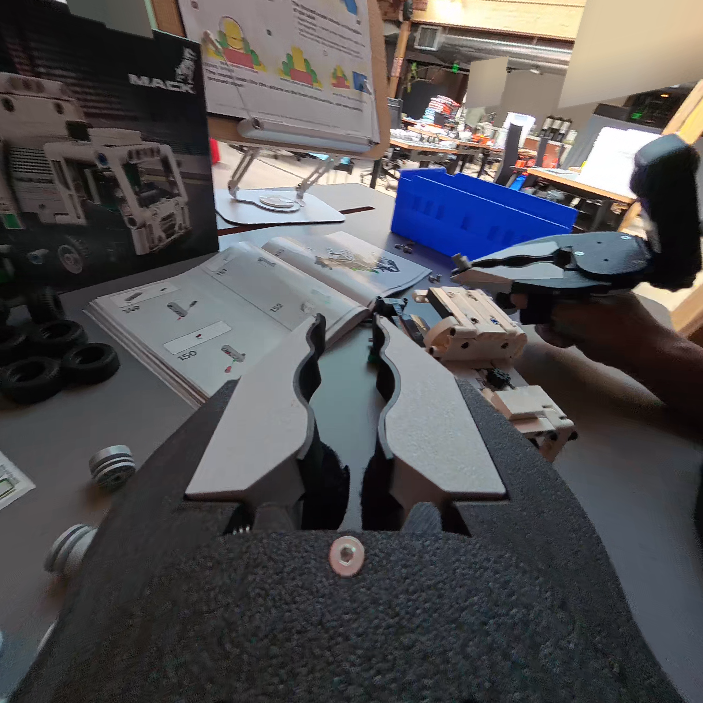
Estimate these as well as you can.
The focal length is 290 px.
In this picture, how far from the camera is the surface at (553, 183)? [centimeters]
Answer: Roughly 239cm.
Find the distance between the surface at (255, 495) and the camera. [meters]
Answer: Roughly 0.06m.
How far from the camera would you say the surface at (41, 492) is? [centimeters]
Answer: Roughly 15cm.
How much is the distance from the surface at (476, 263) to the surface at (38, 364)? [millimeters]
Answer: Roughly 374mm.
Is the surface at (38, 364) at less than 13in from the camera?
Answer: Yes.
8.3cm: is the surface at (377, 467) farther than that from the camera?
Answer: Yes.
